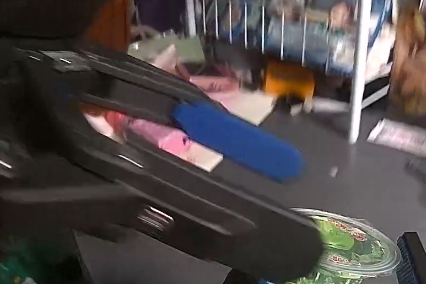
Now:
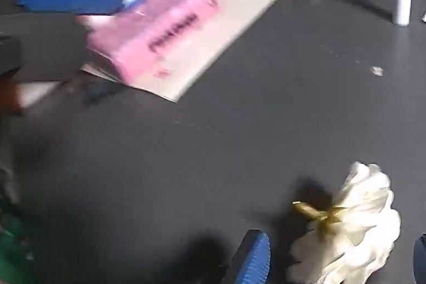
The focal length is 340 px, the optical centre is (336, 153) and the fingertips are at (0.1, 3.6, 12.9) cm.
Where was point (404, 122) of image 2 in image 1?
[347, 204]
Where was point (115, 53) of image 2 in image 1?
[157, 138]
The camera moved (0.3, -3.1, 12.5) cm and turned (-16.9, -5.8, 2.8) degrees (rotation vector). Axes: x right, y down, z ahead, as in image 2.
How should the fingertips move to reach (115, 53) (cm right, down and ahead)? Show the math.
Match in image 1: (157, 138)
Lens distortion: too large to triangulate
Depth ≈ 20.8 cm
Right of the camera ≈ -16.7 cm
Down from the camera ≈ -7.6 cm
From the fingertips = (right, down, depth) - fingertips = (-16.7, -7.6, 20.8) - (0.1, 3.6, 12.9) = (-16.8, -11.2, 7.9) cm
Is that point where the fingertips would close? no
